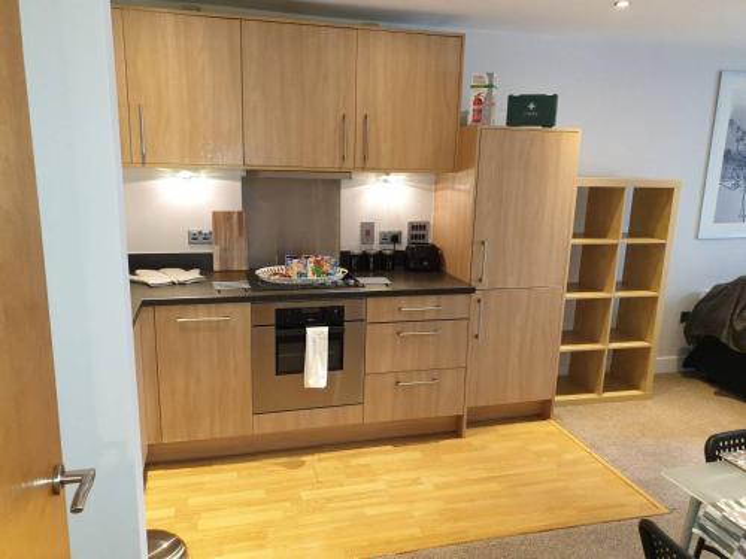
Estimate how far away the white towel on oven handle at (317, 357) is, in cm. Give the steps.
Endpoints: (316, 326), (316, 389)
Actual size: about 31.7 cm
Size in pixels = 389 - 326 = 63 px
Focal length: about 560 px
Distance = focal length * actual size / size in pixels = 560 * 31.7 / 63 = 281.8 cm
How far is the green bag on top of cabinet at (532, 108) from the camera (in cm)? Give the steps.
Endpoints: (506, 109), (557, 110)
Actual size: about 28.0 cm
Size in pixels = sqrt((557 - 506)^2 + (110 - 109)^2) = 51 px
Distance = focal length * actual size / size in pixels = 560 * 28.0 / 51 = 307.5 cm
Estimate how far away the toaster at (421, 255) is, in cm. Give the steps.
Endpoints: (405, 258), (442, 258)
Actual size: about 22.5 cm
Size in pixels = 442 - 405 = 37 px
Distance = focal length * actual size / size in pixels = 560 * 22.5 / 37 = 340.5 cm
